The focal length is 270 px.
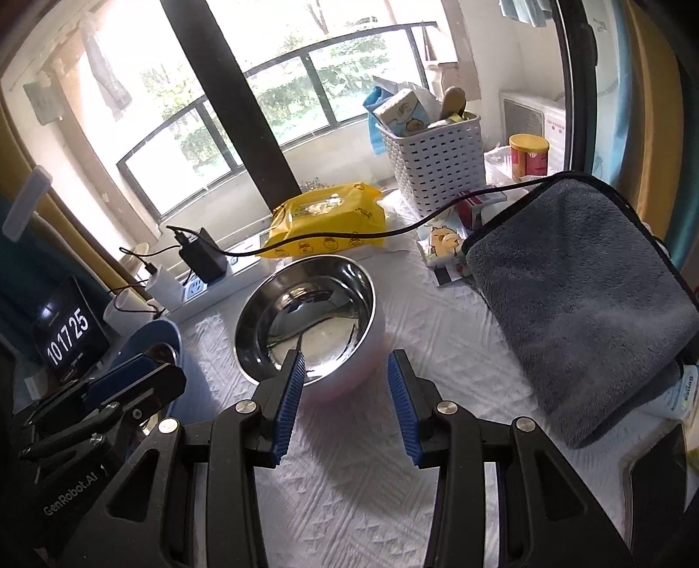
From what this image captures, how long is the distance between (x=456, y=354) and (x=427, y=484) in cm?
10.3

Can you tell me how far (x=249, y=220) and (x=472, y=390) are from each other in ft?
6.229

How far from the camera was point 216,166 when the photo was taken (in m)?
1.591

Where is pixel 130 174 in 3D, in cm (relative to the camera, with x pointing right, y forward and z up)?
(-157.8, 136.9, 80.8)

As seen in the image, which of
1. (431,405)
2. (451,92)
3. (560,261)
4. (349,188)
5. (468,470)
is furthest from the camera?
(349,188)

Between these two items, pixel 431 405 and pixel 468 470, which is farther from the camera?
pixel 431 405

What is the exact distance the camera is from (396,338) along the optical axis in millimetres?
225

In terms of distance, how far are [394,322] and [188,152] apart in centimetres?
190.7

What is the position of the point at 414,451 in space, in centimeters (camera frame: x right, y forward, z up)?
(2.1, 6.9, -5.1)

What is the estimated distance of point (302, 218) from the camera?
0.287 metres

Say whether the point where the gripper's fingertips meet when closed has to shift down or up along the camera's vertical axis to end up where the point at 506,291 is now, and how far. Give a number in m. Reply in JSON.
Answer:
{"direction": "up", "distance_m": 0.032}

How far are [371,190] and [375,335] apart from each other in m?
0.202

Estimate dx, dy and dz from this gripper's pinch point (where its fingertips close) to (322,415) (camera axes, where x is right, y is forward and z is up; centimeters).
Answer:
(-2.1, 7.2, -7.1)

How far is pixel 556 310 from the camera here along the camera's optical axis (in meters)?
0.159

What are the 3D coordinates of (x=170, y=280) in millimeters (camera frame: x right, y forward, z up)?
(-258, 334, 6)

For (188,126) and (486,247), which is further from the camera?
(188,126)

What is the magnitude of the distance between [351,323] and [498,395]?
0.124 metres

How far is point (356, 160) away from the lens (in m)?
1.644

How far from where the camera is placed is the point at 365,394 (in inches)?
7.93

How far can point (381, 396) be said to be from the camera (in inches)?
7.73

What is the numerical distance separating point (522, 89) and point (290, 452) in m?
2.523

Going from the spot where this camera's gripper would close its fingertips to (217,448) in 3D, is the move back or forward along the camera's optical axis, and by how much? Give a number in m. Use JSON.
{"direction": "back", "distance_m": 0.073}

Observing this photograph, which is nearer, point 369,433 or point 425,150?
point 369,433

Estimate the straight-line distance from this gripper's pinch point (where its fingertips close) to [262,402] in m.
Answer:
0.056

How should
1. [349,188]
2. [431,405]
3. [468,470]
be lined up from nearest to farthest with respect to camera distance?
[468,470], [431,405], [349,188]

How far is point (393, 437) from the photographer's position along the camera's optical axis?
17.1cm

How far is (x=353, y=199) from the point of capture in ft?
0.927
